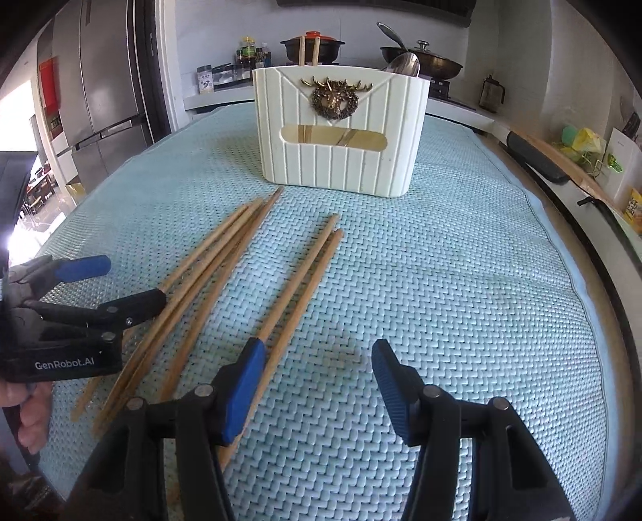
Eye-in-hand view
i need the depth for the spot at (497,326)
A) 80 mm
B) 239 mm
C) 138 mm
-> C)
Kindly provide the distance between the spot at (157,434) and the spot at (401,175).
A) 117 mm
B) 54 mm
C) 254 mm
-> C)
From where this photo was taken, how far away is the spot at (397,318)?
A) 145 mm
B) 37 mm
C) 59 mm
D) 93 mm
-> A)
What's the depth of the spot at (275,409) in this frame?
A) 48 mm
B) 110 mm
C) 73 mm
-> B)
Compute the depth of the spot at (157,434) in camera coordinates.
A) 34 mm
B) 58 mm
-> B)
